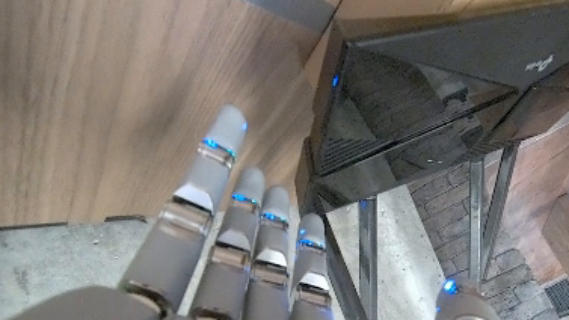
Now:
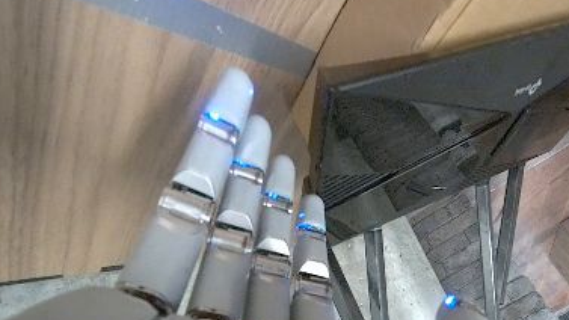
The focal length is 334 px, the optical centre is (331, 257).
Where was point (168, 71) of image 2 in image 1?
[184, 18]
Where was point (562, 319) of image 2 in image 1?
[547, 291]
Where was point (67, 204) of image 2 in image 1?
[75, 151]
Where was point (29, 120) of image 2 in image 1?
[41, 61]
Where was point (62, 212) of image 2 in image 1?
[70, 158]
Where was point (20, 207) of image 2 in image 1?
[28, 151]
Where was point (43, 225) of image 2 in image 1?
[50, 171]
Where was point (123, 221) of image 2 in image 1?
[129, 171]
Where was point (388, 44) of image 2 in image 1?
[413, 6]
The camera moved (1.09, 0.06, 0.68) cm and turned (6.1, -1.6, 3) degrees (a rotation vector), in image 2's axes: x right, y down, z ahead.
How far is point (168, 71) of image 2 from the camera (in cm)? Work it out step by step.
Match in image 1: (184, 18)
Lens distortion: small, but non-square pixels can throw off triangulation
Depth ~ 17.6 cm
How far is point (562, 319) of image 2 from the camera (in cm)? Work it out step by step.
Match in image 1: (547, 291)
Lens distortion: small
Corrected for the turn = (547, 291) rotated by (-6.1, 1.6, -3) degrees = (566, 316)
Parallax in x = 566 - 562 = 4 px, too small to triangulate
Depth ~ 44.6 cm
